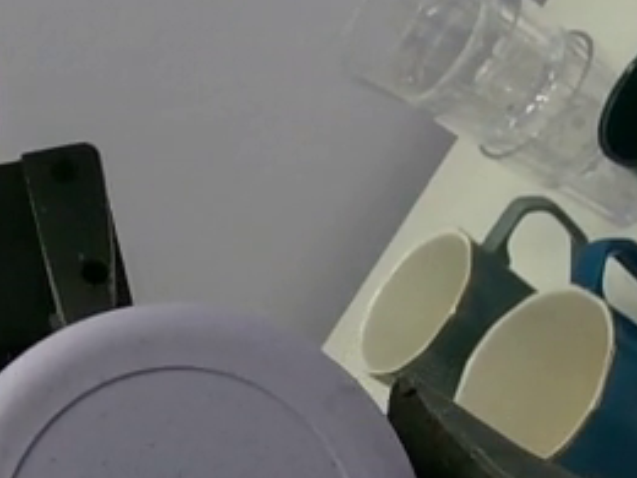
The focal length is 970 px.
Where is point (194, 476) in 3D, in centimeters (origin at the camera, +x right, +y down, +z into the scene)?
(-1.4, 2.7, 10.8)

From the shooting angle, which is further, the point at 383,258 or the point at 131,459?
the point at 383,258

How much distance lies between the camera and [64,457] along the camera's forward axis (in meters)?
0.106

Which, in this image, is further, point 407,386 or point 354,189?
point 354,189

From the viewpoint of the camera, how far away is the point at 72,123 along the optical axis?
2.526 ft

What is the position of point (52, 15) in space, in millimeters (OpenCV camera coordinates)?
(-212, -178, 752)

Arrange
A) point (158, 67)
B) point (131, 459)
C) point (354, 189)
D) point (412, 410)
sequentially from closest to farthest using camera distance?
point (131, 459)
point (412, 410)
point (158, 67)
point (354, 189)

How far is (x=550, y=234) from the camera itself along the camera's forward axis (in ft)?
2.084

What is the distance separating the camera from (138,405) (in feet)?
0.362

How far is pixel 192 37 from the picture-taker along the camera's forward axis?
0.788 meters

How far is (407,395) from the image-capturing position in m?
0.132

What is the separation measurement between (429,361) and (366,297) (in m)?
0.349

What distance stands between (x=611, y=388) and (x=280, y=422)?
0.256 m

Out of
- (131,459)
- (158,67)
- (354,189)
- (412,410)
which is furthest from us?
(354,189)

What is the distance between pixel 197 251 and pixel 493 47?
380 millimetres

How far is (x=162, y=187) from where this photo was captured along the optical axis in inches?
31.53

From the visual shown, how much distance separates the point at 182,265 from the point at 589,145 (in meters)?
0.388

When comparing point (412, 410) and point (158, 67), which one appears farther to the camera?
point (158, 67)

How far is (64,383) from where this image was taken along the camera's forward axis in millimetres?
109

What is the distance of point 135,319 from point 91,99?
68.8cm

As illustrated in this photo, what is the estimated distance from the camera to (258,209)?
0.829 meters

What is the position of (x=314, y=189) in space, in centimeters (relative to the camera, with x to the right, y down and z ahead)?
(-0.5, -4.2, 84.1)

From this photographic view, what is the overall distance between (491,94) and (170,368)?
42.9 cm
